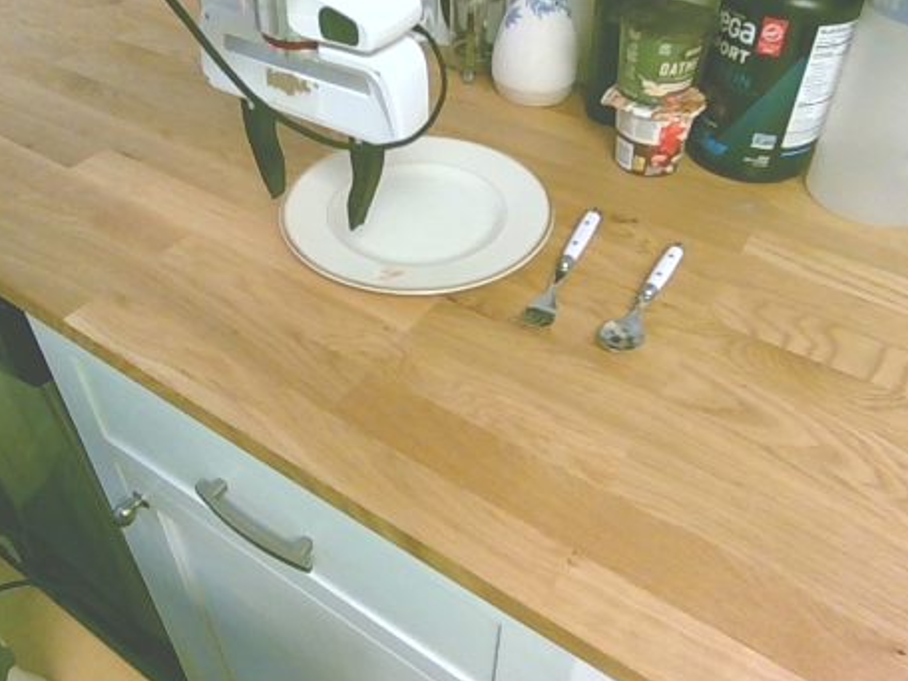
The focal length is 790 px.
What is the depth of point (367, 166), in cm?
61.5
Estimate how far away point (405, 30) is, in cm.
53.9
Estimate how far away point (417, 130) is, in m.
0.576
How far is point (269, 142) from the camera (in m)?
0.660
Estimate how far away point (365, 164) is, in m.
0.610
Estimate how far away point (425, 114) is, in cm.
57.9
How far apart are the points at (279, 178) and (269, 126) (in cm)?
5.4
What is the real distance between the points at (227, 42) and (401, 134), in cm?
16.6
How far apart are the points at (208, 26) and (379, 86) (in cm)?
16.4
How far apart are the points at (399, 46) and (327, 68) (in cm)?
6.0
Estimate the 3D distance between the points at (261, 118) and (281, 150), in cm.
4.0
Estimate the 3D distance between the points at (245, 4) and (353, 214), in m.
0.185
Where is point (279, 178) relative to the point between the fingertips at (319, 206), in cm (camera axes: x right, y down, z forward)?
-3.5, -2.5, 0.4
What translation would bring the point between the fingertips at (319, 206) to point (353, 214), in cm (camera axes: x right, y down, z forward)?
3.3, 0.9, -3.6
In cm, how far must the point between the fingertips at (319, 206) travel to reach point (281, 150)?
5.8
